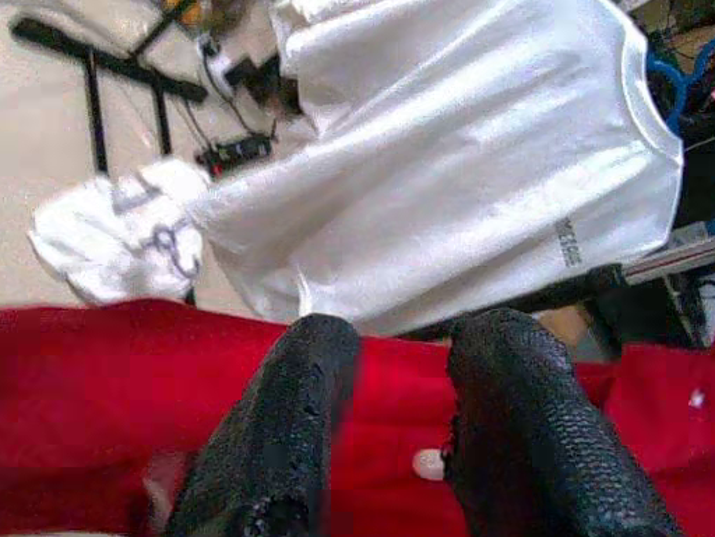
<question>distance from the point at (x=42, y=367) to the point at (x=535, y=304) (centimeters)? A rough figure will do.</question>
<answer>46 centimeters</answer>
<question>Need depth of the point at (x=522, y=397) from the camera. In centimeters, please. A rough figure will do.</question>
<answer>7 centimeters</answer>
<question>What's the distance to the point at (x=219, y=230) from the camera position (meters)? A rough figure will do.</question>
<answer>0.70 meters</answer>
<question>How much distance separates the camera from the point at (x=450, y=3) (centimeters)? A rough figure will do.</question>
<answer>52 centimeters</answer>
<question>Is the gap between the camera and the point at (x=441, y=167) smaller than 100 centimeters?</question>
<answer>yes</answer>
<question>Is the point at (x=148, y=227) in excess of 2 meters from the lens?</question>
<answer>no</answer>
